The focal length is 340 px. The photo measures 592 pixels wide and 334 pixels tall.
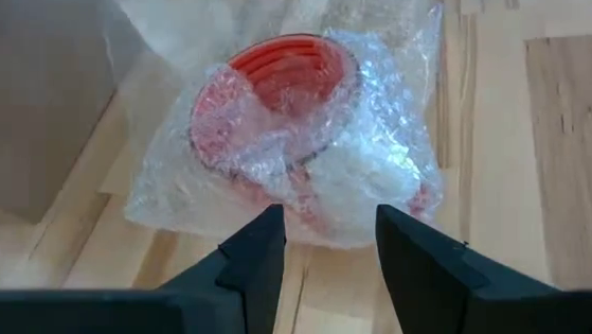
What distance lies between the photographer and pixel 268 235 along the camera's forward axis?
3.14 inches

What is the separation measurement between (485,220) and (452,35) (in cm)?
16.6

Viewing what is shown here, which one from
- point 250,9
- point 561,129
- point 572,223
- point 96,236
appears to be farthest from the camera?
point 250,9

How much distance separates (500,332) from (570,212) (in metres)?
0.188

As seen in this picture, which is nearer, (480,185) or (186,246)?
(480,185)

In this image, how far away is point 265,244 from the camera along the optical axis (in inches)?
2.95

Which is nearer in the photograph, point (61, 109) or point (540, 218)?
point (540, 218)

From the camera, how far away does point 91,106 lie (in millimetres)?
374

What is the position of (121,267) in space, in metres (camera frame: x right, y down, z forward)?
(-0.137, 0.079, 0.270)

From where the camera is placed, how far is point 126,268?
0.880 ft

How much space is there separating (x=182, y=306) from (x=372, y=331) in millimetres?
185

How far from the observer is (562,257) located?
18.1 cm

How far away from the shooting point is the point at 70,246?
0.299m

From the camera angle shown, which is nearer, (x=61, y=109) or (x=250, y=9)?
(x=61, y=109)

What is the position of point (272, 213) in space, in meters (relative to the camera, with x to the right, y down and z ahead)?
(-0.006, 0.013, 0.095)

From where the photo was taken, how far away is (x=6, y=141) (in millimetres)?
297

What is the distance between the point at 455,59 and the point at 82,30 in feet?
1.196

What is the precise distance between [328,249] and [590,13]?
0.266 m

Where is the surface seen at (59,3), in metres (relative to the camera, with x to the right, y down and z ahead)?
(-0.228, -0.157, 0.330)

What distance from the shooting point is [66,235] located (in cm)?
30.8

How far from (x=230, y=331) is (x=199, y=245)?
21.9cm

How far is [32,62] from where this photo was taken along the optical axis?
0.311 m

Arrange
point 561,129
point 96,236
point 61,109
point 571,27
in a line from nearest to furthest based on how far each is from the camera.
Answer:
point 561,129 → point 571,27 → point 96,236 → point 61,109
